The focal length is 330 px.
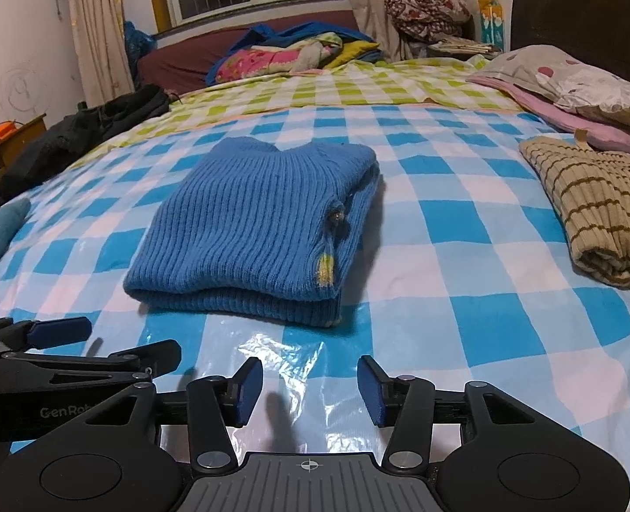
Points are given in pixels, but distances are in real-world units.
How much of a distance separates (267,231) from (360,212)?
0.07 metres

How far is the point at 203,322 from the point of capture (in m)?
0.22

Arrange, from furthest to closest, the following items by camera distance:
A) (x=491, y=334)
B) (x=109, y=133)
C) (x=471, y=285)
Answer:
(x=109, y=133)
(x=471, y=285)
(x=491, y=334)

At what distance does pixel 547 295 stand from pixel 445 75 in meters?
1.04

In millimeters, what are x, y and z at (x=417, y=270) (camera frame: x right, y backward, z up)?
(77, -238, -10)

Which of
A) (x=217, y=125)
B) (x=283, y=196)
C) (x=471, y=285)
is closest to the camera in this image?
(x=471, y=285)

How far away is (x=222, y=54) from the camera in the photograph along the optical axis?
1912mm

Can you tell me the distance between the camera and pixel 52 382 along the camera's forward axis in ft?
0.28

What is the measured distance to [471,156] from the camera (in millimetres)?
387

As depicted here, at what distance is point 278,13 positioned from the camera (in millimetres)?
1888

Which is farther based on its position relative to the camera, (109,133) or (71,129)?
(109,133)

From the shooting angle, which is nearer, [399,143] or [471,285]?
[471,285]

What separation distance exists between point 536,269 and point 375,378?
0.677ft

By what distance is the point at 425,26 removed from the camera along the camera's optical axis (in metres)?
1.55

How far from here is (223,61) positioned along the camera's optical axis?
1.83 metres

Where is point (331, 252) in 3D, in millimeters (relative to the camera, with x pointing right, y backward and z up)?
(10, -203, 2)

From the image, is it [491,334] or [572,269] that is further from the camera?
[572,269]

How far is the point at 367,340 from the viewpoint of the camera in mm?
197

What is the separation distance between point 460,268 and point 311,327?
0.405ft

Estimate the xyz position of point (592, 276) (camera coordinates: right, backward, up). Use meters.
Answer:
(0.246, -0.213, -0.011)

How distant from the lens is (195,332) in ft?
0.71

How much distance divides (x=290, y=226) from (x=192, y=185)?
0.358 feet

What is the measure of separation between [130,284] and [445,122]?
569mm
